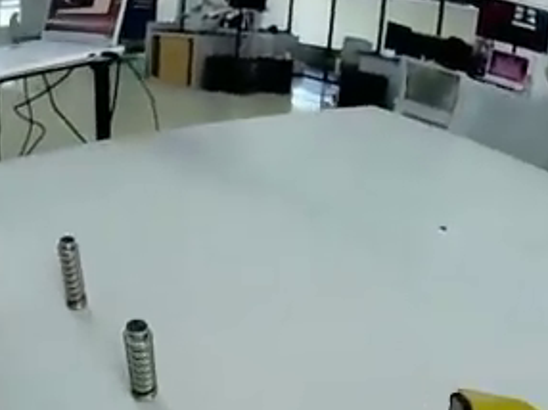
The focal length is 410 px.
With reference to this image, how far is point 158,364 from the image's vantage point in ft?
0.822

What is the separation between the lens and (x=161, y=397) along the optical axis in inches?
8.83

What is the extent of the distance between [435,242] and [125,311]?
1.363 feet

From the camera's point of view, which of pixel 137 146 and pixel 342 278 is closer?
pixel 342 278

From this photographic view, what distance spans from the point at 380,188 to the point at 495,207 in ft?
0.834

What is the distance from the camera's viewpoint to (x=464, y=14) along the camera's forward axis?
4454 millimetres

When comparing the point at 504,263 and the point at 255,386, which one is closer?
the point at 255,386

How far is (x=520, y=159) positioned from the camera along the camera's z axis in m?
1.057

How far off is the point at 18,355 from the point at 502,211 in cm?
78.7

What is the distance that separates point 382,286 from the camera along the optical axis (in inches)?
15.67

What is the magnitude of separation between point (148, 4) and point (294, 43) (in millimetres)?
2435

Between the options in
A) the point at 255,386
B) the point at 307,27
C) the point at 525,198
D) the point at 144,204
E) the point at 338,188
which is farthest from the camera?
the point at 307,27

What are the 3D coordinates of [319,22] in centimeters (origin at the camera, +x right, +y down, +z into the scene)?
(75.2, -271.6, 561.9)

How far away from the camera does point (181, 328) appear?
29.2 cm

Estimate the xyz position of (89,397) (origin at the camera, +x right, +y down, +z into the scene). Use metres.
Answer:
(-0.111, 0.118, 0.210)

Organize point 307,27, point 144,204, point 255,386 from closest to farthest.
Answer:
point 255,386
point 144,204
point 307,27

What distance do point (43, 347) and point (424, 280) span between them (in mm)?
378

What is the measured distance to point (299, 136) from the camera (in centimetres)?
86.5

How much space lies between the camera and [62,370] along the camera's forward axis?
225mm

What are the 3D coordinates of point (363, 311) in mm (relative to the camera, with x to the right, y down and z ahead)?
(82, 93, 352)

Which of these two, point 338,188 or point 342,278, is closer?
point 342,278

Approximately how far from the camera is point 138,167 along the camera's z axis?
608 mm

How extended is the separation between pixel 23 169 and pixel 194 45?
14.532 ft
